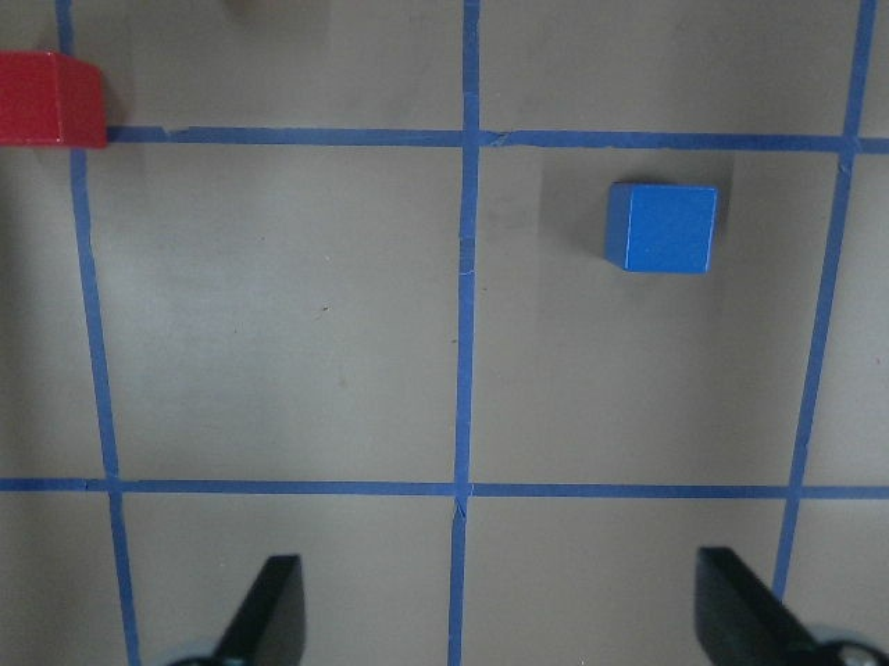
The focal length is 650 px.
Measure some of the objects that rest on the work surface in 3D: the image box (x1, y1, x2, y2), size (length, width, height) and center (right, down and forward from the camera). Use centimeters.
- blue cube: [606, 183, 717, 273], [5.2, 4.9, 5.2], [12.6, -6.5, 39.1] cm

